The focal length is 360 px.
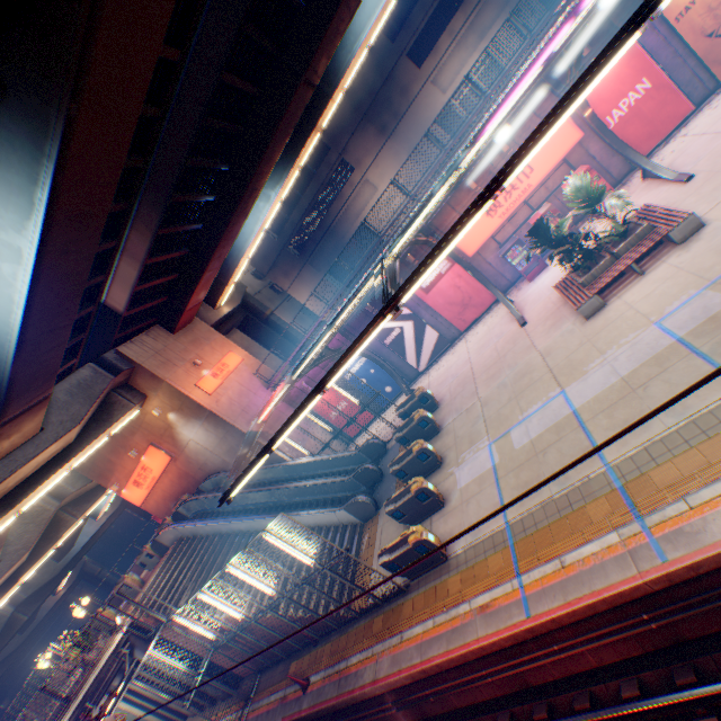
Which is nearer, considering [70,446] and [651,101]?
[651,101]

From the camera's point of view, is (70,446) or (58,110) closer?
(58,110)

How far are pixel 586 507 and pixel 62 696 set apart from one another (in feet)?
64.8

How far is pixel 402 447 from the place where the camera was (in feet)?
60.1

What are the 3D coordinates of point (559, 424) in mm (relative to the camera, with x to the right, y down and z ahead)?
(5800, 1857, 10516)

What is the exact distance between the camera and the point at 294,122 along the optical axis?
1780 centimetres

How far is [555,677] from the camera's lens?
25.9ft

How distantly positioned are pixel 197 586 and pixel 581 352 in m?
18.5

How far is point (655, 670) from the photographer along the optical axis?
21.7ft

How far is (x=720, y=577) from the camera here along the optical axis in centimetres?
618

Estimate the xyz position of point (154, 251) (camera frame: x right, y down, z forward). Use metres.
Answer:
(-10.16, -5.37, 17.81)

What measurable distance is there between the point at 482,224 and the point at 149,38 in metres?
14.4

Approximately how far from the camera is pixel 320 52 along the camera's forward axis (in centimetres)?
1536

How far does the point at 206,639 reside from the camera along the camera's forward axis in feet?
52.9

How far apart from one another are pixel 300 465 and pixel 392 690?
12.2 meters

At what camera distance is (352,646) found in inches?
478

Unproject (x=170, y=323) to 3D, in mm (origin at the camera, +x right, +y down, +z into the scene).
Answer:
(-11971, -2309, 22734)

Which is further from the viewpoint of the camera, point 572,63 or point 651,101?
point 651,101

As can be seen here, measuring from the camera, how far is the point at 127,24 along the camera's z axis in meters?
7.19

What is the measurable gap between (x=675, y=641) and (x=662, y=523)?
2.10m

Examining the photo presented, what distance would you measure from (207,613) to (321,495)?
6.93 m

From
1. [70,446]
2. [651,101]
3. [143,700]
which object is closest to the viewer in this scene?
[651,101]

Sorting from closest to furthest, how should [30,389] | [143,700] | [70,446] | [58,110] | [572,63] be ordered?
[58,110]
[572,63]
[30,389]
[70,446]
[143,700]
